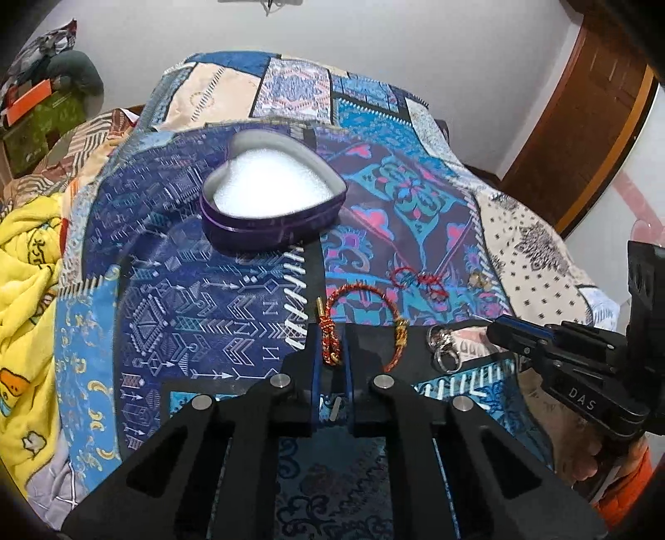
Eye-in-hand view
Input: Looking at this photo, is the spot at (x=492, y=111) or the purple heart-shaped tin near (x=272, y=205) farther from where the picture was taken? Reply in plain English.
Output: Of the spot at (x=492, y=111) and the purple heart-shaped tin near (x=272, y=205), the one farther from the camera is the spot at (x=492, y=111).
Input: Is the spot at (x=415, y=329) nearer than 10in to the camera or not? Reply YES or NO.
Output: YES
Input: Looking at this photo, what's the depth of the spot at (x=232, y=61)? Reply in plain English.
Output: The camera sees the spot at (x=232, y=61) at a depth of 435mm.
